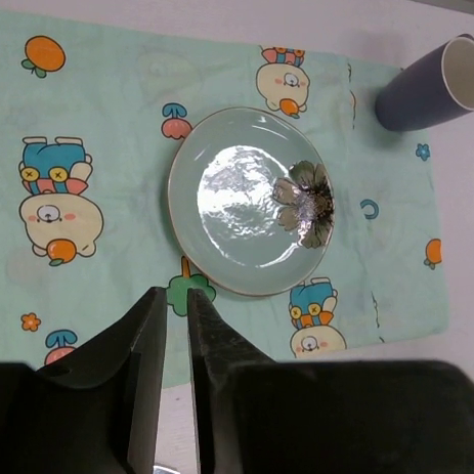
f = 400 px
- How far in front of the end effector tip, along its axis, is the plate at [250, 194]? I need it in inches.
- 9.5 in
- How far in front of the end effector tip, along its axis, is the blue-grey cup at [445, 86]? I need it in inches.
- 12.5 in
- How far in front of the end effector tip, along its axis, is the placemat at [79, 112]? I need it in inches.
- 10.3 in
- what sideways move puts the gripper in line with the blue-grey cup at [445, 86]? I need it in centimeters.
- right by 27.7 cm
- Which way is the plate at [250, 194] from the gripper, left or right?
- right
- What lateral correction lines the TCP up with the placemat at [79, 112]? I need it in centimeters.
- left by 9.9 cm
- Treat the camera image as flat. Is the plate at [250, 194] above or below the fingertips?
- above
